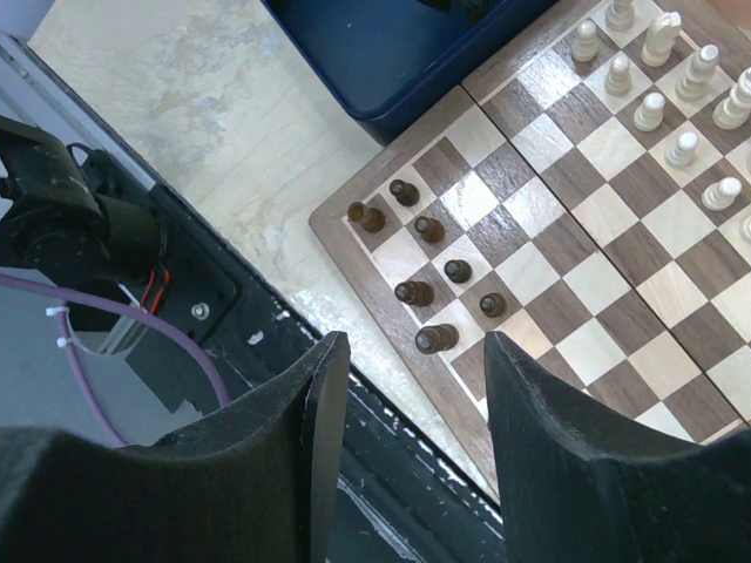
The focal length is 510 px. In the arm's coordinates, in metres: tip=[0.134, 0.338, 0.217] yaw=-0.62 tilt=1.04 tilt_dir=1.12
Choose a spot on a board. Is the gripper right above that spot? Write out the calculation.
Board: at (651, 313)
Spot straight below the gripper: (502, 347)
Error right in the picture ≈ 0.089 m
Error up in the picture ≈ 0.020 m
Picture right, in the arm's axes = (cos(yaw), sin(yaw)) = (cos(-0.62), sin(-0.62)) = (0.814, -0.581)
Picture up, in the arm's axes = (-sin(yaw), cos(yaw)) = (0.581, 0.814)
Move = error right * picture right + error up * picture up = 0.089 * (0.814, -0.581) + 0.020 * (0.581, 0.814) = (0.084, -0.035) m
Goal = tip + move = (0.134, 0.338) + (0.084, -0.035) = (0.218, 0.303) m
Distance to move = sqrt(0.084^2 + (-0.035)^2) = 0.091 m
Lined up (within 0.02 m)? 0.091 >= 0.02, so no
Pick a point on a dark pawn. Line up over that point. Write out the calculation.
Dark pawn: at (438, 337)
Spot straight below the gripper: (502, 347)
Error right in the picture ≈ -0.030 m
Error up in the picture ≈ 0.006 m
Picture right, in the arm's axes = (cos(yaw), sin(yaw)) = (cos(-0.62), sin(-0.62)) = (0.814, -0.581)
Picture up, in the arm's axes = (-sin(yaw), cos(yaw)) = (0.581, 0.814)
Move = error right * picture right + error up * picture up = -0.030 * (0.814, -0.581) + 0.006 * (0.581, 0.814) = (-0.021, 0.022) m
Goal = tip + move = (0.134, 0.338) + (-0.021, 0.022) = (0.113, 0.360) m
Distance to move = sqrt((-0.021)^2 + 0.022^2) = 0.030 m
Lined up before moving (within 0.02 m)? 0.030 >= 0.02, so no
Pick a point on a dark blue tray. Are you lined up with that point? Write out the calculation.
Dark blue tray: at (388, 49)
Spot straight below the gripper: (502, 347)
Error right in the picture ≈ -0.082 m
Error up in the picture ≈ 0.224 m
Picture right, in the arm's axes = (cos(yaw), sin(yaw)) = (cos(-0.62), sin(-0.62)) = (0.814, -0.581)
Picture up, in the arm's axes = (-sin(yaw), cos(yaw)) = (0.581, 0.814)
Move = error right * picture right + error up * picture up = -0.082 * (0.814, -0.581) + 0.224 * (0.581, 0.814) = (0.063, 0.230) m
Goal = tip + move = (0.134, 0.338) + (0.063, 0.230) = (0.197, 0.568) m
Distance to move = sqrt(0.063^2 + 0.230^2) = 0.238 m
Lined up (within 0.02 m)? 0.238 >= 0.02, so no
